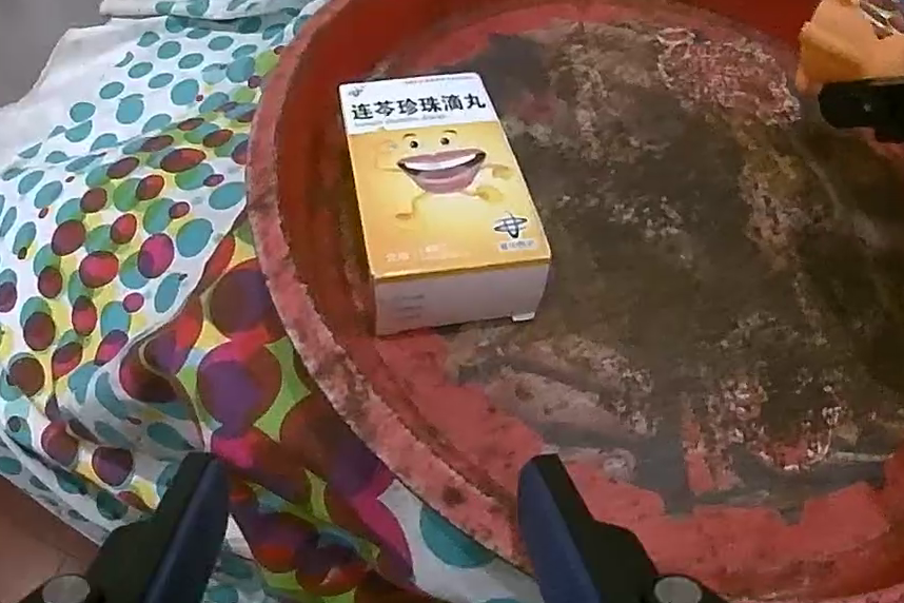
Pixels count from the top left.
### Would a finger opening of 3 inches be wide enough for the yellow box at (454, 236)?
yes

### To bring the yellow box at (454, 236) to the round red tray at (788, 361), should the robot move it toward the left or the right side of the image?
right

### Starting from the round red tray at (788, 361), which way in the image do you go to reach the yellow box at (454, 236): up or down?
up

